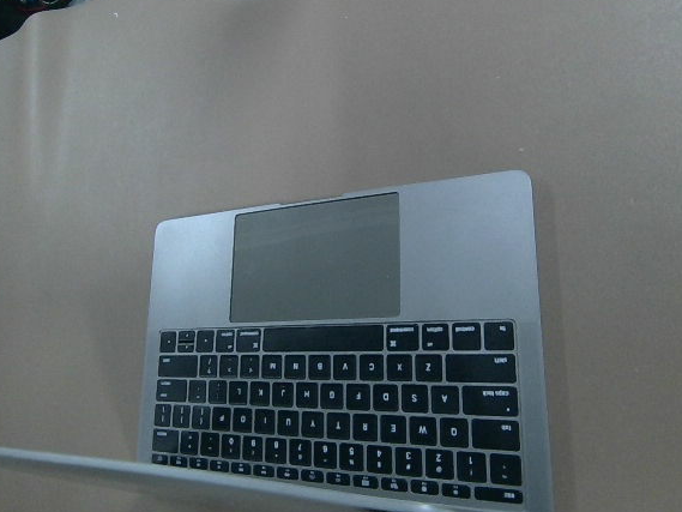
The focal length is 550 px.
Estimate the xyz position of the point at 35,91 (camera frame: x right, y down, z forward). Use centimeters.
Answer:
(-33.6, -18.1, 60.0)

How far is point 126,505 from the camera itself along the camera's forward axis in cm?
43.9

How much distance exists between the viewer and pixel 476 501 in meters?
0.318

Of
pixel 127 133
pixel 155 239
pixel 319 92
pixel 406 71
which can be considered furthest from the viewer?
pixel 127 133

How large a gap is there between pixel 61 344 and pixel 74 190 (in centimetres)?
15.0

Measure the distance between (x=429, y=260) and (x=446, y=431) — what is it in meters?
0.104

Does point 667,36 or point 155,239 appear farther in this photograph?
point 155,239

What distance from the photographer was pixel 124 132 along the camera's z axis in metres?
0.523

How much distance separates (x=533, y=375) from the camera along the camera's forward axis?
12.45 inches

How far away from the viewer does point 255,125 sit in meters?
0.453

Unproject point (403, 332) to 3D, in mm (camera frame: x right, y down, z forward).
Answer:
(40, 49, 354)

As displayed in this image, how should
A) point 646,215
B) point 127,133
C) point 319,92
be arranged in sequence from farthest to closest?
point 127,133 → point 319,92 → point 646,215

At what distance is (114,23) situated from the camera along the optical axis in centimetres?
56.1

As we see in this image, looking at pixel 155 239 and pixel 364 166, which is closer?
pixel 364 166

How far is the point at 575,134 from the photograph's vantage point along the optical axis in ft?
1.113

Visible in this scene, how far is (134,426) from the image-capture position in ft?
1.478

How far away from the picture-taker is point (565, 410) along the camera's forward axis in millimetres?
314

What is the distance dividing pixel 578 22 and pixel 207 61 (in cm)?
30.4

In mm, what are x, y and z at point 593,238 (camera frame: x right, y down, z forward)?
(147, -10, 324)

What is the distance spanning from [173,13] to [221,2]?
0.058m

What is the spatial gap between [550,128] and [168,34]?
0.367 m

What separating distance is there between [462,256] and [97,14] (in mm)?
477
